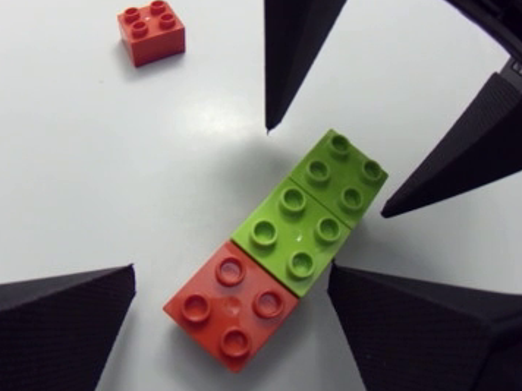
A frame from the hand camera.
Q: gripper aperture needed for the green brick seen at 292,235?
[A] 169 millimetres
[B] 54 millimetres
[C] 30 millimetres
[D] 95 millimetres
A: C
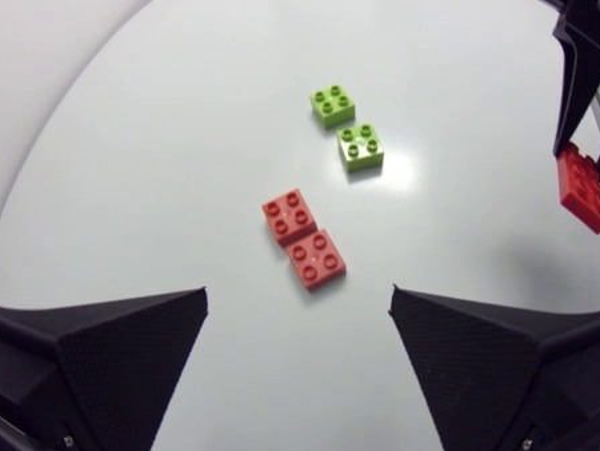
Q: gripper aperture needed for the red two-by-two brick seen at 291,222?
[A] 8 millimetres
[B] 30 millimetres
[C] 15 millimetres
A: B
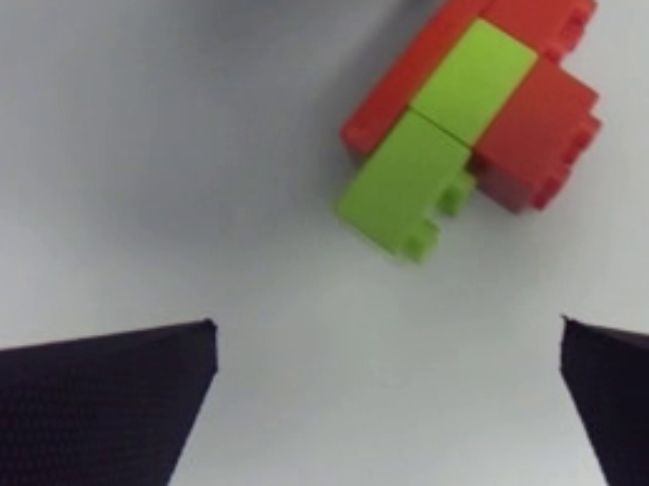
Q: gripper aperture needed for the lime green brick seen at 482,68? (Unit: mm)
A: 18 millimetres.
